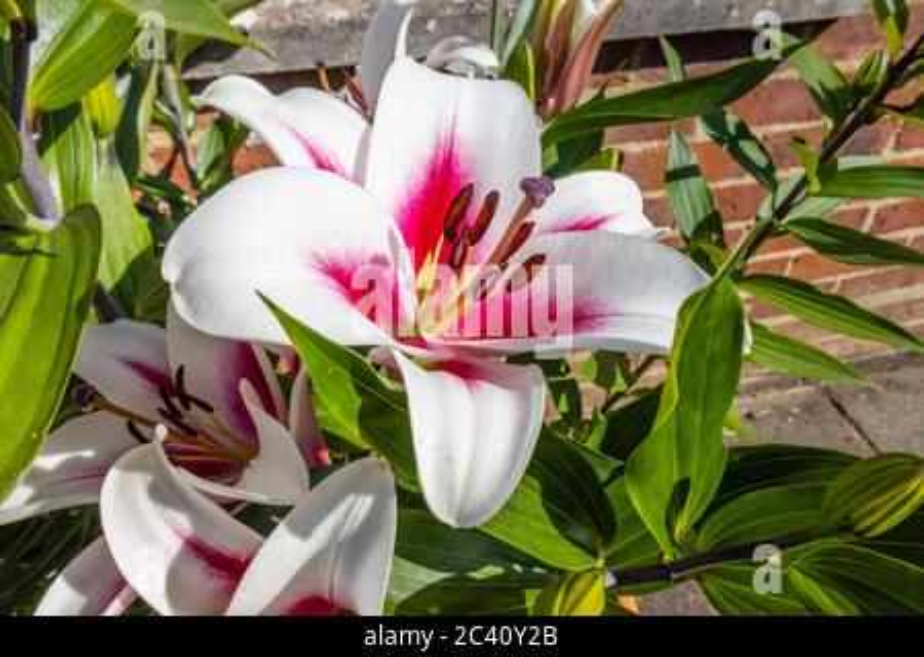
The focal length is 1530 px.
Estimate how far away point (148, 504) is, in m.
0.498
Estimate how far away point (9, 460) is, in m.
0.478
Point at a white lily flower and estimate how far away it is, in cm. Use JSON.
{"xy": [436, 265], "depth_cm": 55.7}
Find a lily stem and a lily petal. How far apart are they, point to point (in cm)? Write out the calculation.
Lily stem: pixel (23, 128), depth ~ 54.0 cm
Lily petal: pixel (586, 298), depth ~ 52.2 cm
Offset across the image ~ 20.6 cm
Depth offset = 54.0 - 52.2 = 1.8 cm
Total distance = sqrt(offset across the image**2 + depth offset**2) = sqrt(20.6**2 + 1.8**2) = 20.7 cm
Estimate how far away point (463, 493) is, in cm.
46.3
